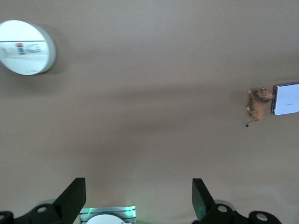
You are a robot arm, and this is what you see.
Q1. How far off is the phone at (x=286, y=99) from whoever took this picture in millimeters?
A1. The phone at (x=286, y=99) sits about 498 mm away.

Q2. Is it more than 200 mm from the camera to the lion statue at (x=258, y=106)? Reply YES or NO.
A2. YES

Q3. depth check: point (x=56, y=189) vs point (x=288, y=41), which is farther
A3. That's point (x=56, y=189).

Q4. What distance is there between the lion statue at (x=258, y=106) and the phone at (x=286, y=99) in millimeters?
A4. My estimate is 81 mm.

